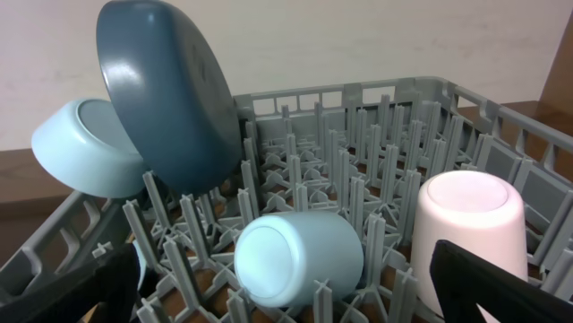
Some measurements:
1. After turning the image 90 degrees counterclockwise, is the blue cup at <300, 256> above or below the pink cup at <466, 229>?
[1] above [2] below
2
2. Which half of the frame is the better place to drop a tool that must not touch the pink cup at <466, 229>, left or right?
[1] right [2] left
2
